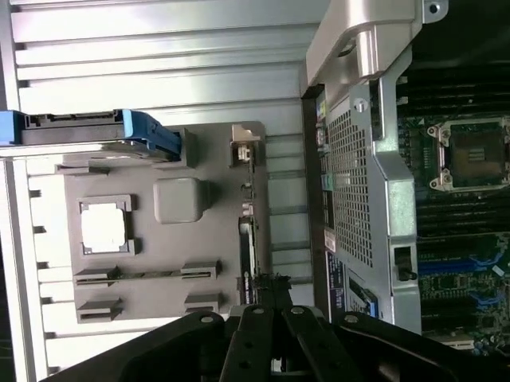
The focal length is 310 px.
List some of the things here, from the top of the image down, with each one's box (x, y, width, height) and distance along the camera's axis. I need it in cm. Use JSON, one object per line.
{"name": "silver metal computer case", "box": [300, 0, 149, 333], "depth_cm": 21.6}
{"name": "green motherboard", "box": [398, 115, 112, 242], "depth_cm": 32.6}

